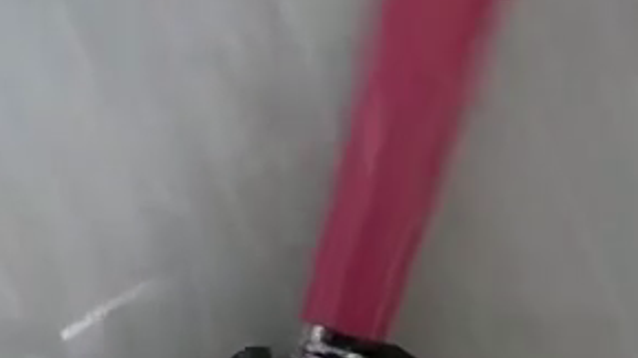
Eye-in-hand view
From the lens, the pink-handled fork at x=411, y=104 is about 92 mm away.
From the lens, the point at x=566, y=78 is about 98 mm away.
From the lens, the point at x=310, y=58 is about 95 mm away.
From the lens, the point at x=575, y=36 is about 99 mm away.
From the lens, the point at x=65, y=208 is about 89 mm away.
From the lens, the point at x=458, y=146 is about 95 mm away.
